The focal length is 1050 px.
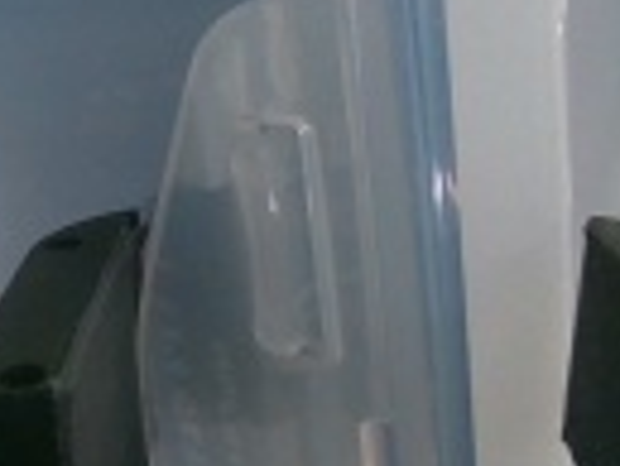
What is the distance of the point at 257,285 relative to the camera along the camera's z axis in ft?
0.34

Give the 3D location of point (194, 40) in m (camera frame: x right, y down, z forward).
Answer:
(-0.012, -0.019, 0.106)

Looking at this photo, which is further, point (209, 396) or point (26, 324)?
point (209, 396)

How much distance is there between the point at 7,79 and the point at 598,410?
0.258 feet

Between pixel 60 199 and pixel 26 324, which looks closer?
pixel 26 324

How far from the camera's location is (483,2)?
0.11m

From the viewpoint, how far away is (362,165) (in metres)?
0.09

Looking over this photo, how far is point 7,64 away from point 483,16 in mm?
57

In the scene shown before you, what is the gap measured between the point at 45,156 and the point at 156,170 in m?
0.02

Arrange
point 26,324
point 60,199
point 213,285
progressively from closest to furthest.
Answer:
1. point 26,324
2. point 213,285
3. point 60,199

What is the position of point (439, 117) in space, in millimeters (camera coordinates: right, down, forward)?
(11, -10, 94)

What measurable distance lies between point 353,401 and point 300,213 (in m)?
0.02

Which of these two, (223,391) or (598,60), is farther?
(598,60)

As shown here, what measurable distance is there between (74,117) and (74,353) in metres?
0.05

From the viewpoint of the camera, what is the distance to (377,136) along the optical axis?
0.307 ft

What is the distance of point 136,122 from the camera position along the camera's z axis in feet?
0.38

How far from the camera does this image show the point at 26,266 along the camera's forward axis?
3.89 inches

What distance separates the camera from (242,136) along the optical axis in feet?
0.33

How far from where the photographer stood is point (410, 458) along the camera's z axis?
0.325ft

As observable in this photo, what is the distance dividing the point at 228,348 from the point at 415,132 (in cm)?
3.2

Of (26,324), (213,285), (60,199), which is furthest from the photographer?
(60,199)

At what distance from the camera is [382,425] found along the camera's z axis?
100 mm

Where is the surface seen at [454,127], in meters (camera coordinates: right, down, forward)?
(0.013, -0.009, 0.096)
